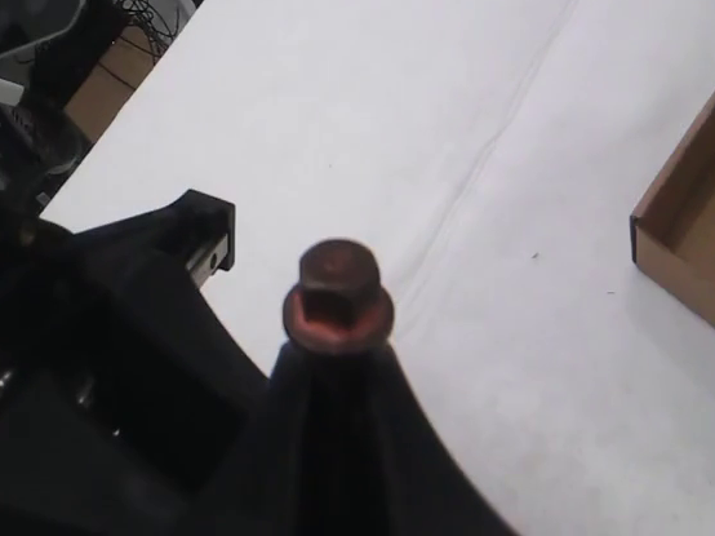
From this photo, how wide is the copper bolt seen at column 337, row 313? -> 0.016 meters.
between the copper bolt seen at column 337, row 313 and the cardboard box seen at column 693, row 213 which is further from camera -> The cardboard box.
